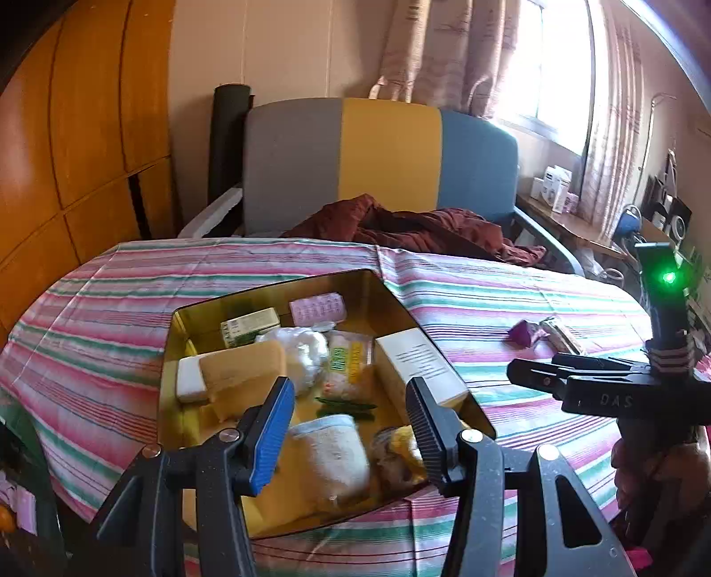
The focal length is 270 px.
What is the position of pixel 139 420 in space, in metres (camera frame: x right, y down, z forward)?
(-0.241, 0.127, 0.227)

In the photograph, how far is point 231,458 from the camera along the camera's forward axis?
6.6 cm

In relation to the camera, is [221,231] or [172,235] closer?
[221,231]

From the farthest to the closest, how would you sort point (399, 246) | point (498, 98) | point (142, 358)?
point (498, 98) > point (399, 246) > point (142, 358)

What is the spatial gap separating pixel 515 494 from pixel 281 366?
26.1 centimetres

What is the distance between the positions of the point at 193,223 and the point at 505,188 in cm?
117.0

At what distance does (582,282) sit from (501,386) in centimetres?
54.0

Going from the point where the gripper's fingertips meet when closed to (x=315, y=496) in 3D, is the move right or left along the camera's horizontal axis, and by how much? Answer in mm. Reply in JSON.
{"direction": "left", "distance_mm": 24}

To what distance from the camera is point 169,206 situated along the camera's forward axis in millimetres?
1093

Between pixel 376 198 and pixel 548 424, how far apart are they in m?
0.918

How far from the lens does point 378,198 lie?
0.961 m

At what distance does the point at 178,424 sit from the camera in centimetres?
22.0

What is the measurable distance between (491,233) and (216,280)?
2.162 feet

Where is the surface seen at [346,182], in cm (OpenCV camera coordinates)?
(-1.1, -47.2, 93.5)

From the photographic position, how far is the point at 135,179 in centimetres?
79.3

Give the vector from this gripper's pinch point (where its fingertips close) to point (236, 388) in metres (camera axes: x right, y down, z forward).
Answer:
(-0.093, 0.030, 0.076)

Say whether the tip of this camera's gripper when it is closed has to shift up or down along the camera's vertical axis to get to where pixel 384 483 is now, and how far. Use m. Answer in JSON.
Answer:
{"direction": "down", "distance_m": 0.104}

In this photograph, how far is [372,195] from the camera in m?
0.956

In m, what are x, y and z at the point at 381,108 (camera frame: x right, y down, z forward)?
(0.119, -0.759, 0.817)

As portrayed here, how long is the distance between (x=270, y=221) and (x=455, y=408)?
98.5cm

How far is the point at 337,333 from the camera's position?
324mm

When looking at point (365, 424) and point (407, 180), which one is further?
point (407, 180)

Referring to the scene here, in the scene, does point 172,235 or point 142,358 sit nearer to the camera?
point 142,358

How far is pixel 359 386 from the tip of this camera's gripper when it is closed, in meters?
0.142

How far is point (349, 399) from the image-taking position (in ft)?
0.847

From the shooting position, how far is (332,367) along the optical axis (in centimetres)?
28.0

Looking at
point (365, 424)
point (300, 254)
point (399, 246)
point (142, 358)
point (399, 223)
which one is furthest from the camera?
point (399, 223)
